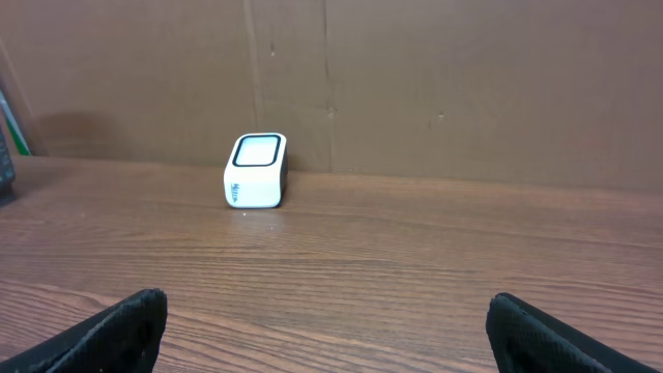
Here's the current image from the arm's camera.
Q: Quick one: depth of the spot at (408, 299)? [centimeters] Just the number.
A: 34.5
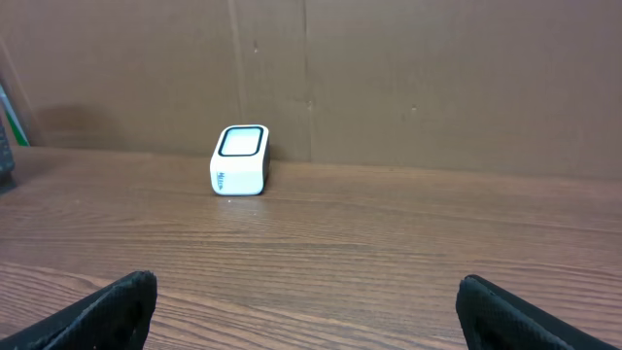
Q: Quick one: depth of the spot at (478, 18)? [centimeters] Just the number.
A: 48.3
